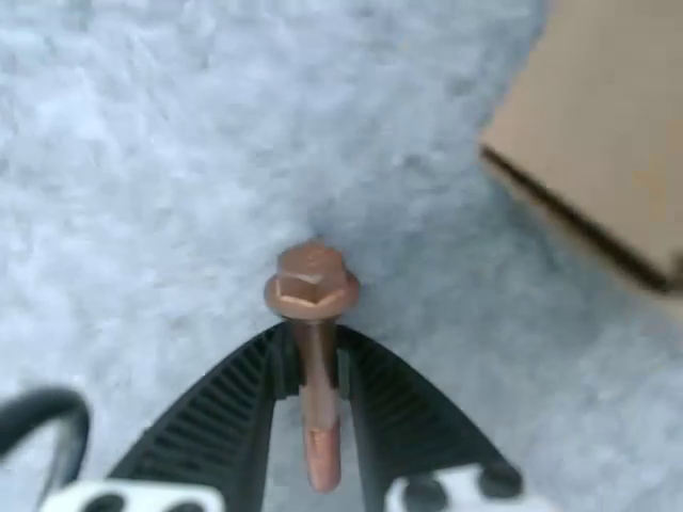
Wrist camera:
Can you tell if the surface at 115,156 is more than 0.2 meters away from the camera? No.
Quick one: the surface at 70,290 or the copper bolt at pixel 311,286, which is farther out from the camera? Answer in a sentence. Measured from the camera, the farther of the copper bolt at pixel 311,286 and the surface at 70,290 is the surface at 70,290.
